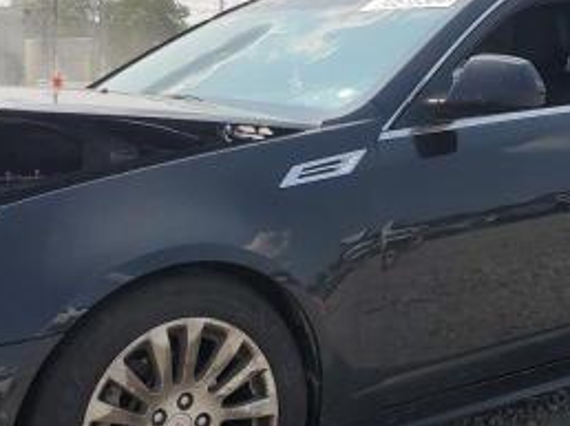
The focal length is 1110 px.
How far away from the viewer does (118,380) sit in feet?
8.75

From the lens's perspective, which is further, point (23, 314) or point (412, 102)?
point (412, 102)

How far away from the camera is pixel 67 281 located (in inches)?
102

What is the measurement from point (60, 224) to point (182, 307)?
37 centimetres

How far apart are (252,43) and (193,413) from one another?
169 cm

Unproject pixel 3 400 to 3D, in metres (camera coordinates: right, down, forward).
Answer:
(-0.64, 0.43, 2.51)

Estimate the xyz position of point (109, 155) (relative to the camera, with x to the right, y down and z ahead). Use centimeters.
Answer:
(-44, -14, 280)

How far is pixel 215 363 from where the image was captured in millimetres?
2821

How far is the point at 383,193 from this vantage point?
314 centimetres

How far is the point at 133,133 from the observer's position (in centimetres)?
286

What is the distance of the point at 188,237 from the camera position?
2756 mm

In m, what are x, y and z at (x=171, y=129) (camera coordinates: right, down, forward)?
(-0.29, -0.22, 2.92)

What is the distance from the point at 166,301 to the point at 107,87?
5.66 feet

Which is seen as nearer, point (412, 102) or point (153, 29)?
point (412, 102)

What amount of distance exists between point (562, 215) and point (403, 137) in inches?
26.8

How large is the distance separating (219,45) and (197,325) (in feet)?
5.51

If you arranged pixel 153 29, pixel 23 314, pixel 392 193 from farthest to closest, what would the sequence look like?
pixel 153 29, pixel 392 193, pixel 23 314

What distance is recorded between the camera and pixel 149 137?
9.42 ft

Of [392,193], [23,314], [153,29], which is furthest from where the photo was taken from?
[153,29]

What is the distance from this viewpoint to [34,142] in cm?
276

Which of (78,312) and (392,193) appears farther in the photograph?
(392,193)

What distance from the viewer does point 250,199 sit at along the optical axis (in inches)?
115

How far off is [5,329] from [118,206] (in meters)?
0.41
